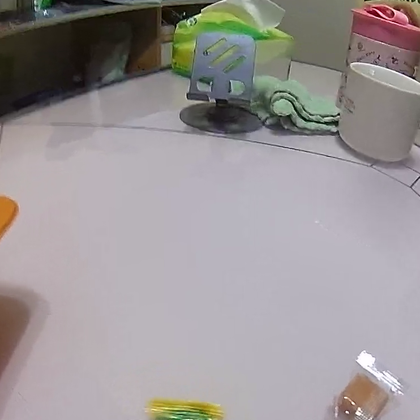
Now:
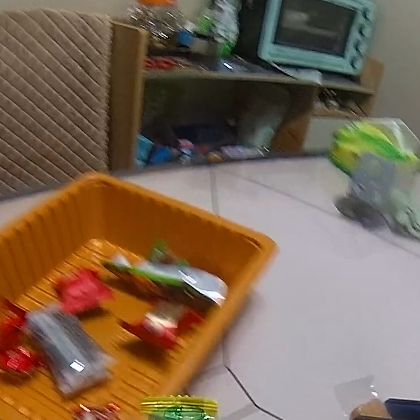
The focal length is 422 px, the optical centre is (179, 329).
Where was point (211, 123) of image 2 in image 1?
[54, 86]
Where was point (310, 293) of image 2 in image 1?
[138, 264]
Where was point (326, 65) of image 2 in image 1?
out of view
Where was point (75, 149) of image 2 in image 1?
out of view
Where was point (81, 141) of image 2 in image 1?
out of view
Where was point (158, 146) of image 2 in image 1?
out of view
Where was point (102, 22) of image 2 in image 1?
out of view
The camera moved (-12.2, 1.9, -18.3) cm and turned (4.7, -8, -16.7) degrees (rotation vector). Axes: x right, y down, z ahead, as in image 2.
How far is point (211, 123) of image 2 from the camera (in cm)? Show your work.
In image 1: (54, 86)
Lens distortion: too large to triangulate
Depth ≈ 137.8 cm
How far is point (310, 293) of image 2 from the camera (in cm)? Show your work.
In image 1: (138, 264)
Lens distortion: too large to triangulate
Depth ≈ 44.2 cm
